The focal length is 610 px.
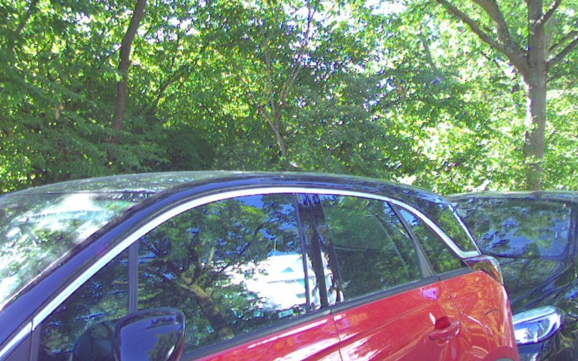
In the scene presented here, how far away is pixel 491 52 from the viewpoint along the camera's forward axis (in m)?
28.6

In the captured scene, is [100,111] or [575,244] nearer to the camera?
[575,244]

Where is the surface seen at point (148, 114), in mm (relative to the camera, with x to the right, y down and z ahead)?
(-2522, -1139, 10779)

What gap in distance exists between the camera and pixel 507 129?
48.5ft

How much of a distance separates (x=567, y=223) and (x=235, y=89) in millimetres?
7844

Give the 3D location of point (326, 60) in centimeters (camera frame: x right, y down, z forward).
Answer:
(60, -197, 1088)

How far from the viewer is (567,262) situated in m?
4.85

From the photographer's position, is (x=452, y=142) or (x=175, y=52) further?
(x=452, y=142)

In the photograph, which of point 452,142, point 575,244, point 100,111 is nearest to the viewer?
point 575,244

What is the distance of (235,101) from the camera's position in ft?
45.6

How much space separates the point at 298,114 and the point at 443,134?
549cm

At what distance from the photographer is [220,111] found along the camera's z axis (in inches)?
486

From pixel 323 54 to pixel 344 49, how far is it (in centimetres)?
67

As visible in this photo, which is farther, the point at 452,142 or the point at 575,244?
the point at 452,142

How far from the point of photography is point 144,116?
985 centimetres

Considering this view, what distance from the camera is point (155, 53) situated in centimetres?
1185

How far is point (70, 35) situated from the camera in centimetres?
499

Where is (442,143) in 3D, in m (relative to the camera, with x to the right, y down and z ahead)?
(3.15, -0.76, 14.01)

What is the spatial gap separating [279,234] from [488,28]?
39.3 ft

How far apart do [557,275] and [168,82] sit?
9.03m

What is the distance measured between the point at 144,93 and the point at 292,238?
8.73 m

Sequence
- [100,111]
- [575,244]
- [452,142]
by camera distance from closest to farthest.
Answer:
[575,244] → [100,111] → [452,142]

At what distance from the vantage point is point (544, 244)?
5.20m
